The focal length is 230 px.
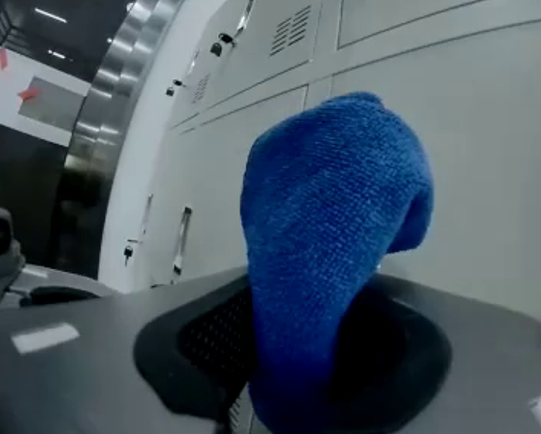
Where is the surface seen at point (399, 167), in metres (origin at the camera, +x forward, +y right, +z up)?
(0.057, 0.036, 0.012)

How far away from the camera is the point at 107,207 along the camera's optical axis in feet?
2.045

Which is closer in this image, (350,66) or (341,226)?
(341,226)

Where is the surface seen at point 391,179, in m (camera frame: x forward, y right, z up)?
(0.057, 0.033, 0.009)

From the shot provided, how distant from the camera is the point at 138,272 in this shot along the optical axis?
2.011ft

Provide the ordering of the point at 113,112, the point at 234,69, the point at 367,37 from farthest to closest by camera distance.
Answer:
1. the point at 113,112
2. the point at 234,69
3. the point at 367,37

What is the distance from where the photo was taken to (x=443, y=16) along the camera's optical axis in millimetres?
93

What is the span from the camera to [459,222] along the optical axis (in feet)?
0.322

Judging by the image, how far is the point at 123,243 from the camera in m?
0.657

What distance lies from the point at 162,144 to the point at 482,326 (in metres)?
0.744

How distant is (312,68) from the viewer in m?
0.193

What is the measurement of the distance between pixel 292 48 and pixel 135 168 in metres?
0.615

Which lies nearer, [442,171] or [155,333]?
[155,333]

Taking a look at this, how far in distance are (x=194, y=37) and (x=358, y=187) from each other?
3.039ft

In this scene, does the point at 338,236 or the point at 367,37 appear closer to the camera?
the point at 338,236

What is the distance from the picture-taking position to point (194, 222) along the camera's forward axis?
1.149 feet

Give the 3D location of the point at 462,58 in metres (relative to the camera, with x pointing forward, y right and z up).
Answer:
(0.089, 0.118, 0.090)

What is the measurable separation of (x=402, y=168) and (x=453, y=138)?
0.082 meters

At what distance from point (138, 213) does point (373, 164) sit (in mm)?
748

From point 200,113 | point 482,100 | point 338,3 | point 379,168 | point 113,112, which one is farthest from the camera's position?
point 113,112

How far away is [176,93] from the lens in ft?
2.169

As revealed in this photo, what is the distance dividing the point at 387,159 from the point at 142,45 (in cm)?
87.9

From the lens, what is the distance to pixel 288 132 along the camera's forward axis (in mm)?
78
